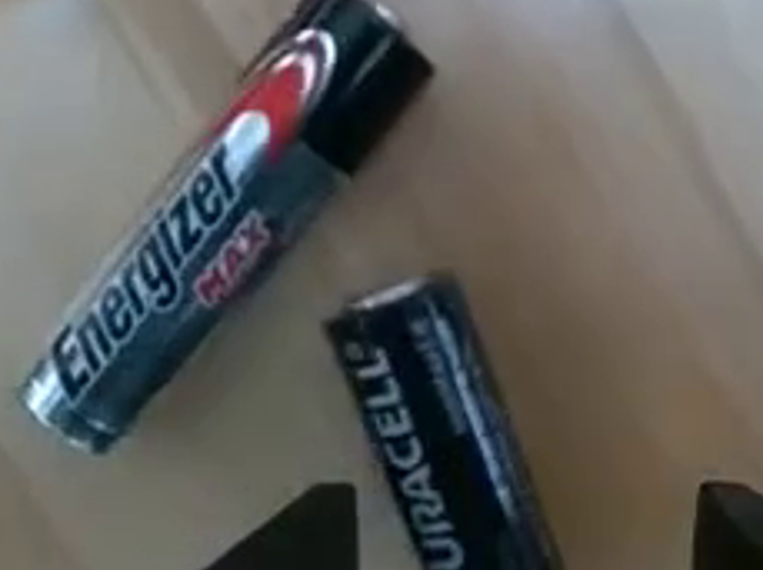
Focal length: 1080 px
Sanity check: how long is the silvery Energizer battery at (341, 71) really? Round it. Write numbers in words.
Five centimetres.
